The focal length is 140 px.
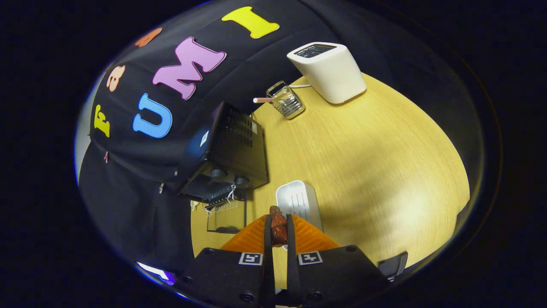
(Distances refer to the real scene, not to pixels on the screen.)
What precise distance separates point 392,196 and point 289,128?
1.106ft

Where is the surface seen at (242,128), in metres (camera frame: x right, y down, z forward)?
(-0.097, -0.097, 0.371)

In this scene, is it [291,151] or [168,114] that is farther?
[168,114]

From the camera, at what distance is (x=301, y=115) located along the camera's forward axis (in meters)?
0.397

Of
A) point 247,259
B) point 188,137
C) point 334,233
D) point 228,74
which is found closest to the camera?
point 247,259

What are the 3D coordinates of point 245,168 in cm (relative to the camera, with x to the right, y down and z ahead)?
(-7.0, 2.3, 30.6)

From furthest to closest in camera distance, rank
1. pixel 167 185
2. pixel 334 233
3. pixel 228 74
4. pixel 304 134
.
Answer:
pixel 167 185
pixel 228 74
pixel 304 134
pixel 334 233

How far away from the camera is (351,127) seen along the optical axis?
0.271m

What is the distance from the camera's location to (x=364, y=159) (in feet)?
0.746

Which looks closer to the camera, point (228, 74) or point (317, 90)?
point (317, 90)

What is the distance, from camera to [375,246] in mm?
139

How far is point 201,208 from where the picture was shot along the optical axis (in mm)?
607

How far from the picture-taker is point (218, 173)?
0.861 feet

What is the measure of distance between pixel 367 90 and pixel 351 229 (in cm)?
37.5

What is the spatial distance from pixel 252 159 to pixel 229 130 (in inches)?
4.00

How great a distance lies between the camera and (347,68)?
20.6cm

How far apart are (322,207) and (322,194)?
0.028 m

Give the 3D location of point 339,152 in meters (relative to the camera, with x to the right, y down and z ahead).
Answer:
(0.128, -0.018, 0.271)

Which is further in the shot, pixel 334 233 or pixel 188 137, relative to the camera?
pixel 188 137

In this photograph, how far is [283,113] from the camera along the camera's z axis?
0.403 m

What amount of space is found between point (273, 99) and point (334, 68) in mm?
200

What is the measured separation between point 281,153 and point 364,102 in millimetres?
271

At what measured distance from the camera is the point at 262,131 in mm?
499
